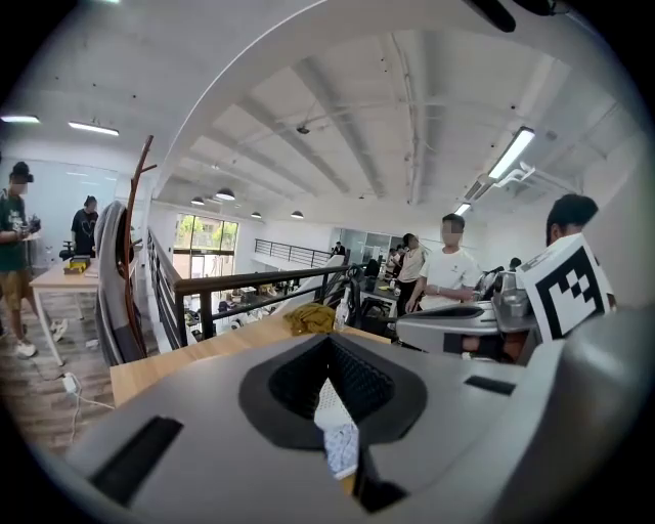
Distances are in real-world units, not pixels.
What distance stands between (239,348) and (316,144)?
4243 mm

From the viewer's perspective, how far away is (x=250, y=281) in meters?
0.93

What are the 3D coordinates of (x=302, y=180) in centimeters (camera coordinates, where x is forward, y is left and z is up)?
(561.2, 94.4, 307.2)

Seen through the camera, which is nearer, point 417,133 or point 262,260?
point 417,133

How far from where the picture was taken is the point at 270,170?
4.39 meters

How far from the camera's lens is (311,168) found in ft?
14.78

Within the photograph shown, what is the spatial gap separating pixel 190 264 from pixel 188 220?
6.644 ft

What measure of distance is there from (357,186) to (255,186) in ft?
13.75

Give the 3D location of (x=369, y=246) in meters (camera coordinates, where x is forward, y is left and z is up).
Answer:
(6.016, -1.736, 0.514)

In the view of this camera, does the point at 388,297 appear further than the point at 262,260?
No

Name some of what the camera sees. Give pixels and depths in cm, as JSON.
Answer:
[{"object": "railing", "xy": [235, 282], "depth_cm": 84.3}]

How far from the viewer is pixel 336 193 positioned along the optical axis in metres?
6.13

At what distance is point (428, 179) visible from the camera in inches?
132.89

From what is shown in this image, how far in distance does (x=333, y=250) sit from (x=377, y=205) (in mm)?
2537

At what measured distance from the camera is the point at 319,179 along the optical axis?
5320mm

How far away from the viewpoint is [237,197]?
6.15 meters

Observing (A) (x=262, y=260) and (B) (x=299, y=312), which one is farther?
(A) (x=262, y=260)

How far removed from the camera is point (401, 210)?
533.6 centimetres
